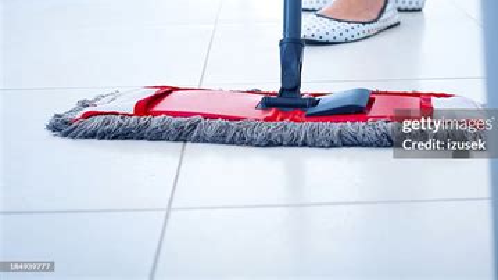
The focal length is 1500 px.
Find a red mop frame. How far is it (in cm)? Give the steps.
Position in the image: (251, 100)
Edges: (79, 114), (448, 97)
Size in the image = sqrt((448 - 79)^2 + (114 - 97)^2) = 369 px
Physical size: about 50.0 cm
Distance = focal length * physical size / size in the image = 1500 * 50.0 / 369 = 203.3 cm
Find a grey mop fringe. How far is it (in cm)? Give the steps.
Position in the image: (233, 129)
Edges: (46, 125), (479, 137)
Size in the image = sqrt((479 - 46)^2 + (137 - 125)^2) = 433 px
Physical size: about 56.3 cm
Distance = focal length * physical size / size in the image = 1500 * 56.3 / 433 = 195.0 cm
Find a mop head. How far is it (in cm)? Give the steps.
Position in the image: (243, 119)
Edges: (52, 119), (476, 107)
Size in the image = sqrt((476 - 52)^2 + (119 - 107)^2) = 424 px
Physical size: about 56.1 cm
Distance = focal length * physical size / size in the image = 1500 * 56.1 / 424 = 198.5 cm
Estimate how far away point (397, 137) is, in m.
1.932
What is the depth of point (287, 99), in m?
2.021
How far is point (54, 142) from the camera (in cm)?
199.3
